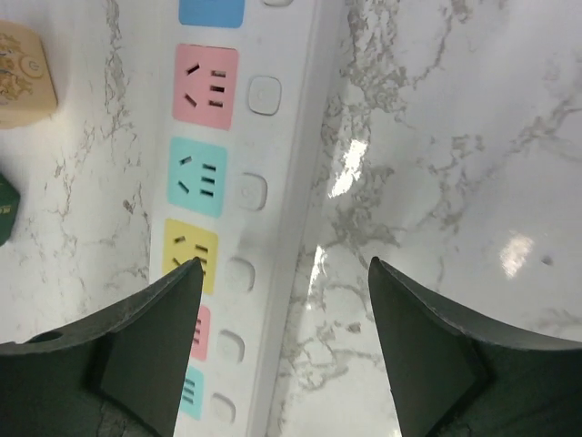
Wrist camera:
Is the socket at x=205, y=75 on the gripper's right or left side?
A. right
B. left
B
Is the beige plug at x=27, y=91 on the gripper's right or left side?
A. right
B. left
B
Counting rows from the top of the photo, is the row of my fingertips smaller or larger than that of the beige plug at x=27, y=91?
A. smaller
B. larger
B
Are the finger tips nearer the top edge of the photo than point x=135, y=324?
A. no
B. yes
B
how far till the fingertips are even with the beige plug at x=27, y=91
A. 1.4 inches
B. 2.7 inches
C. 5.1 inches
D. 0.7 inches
C
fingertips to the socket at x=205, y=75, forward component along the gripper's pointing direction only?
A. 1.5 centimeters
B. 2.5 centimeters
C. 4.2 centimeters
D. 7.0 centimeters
D
